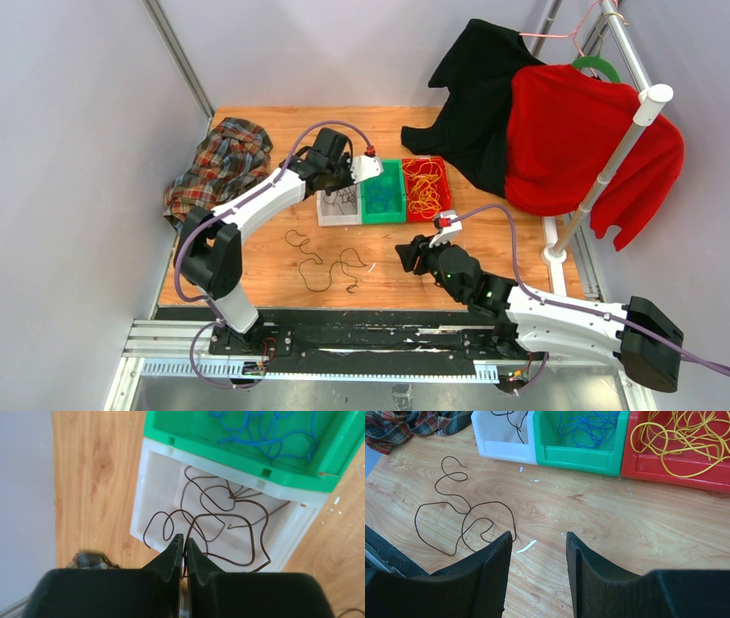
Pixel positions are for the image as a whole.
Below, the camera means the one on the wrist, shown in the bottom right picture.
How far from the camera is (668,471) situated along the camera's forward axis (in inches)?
8.29

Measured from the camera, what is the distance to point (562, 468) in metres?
0.310

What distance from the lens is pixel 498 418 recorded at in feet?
1.156

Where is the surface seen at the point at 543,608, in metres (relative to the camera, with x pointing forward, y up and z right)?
(0.248, -0.117, -0.005)

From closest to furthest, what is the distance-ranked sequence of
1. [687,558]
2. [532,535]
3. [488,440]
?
[687,558] < [532,535] < [488,440]

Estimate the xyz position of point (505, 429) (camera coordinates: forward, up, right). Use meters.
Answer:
(0.374, 0.161, -0.080)

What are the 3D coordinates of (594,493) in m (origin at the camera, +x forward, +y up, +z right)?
(0.276, 0.030, 0.065)

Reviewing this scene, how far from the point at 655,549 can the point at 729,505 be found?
0.090 m

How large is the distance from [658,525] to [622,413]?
0.132 metres

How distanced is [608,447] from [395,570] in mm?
449

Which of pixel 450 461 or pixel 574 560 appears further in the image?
pixel 450 461

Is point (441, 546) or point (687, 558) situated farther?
point (441, 546)

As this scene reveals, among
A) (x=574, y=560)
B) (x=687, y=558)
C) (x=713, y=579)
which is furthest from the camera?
(x=687, y=558)

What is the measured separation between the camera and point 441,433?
46.8 centimetres

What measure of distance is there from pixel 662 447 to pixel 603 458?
0.287 ft

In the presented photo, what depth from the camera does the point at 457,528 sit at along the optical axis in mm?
349

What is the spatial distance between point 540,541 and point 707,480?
203mm

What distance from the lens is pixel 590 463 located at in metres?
0.252

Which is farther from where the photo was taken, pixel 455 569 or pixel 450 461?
pixel 450 461

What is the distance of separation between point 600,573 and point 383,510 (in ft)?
1.810

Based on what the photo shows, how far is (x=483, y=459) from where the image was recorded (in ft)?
1.271

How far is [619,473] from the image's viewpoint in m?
0.240

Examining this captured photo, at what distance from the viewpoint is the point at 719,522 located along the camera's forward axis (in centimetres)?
21.1
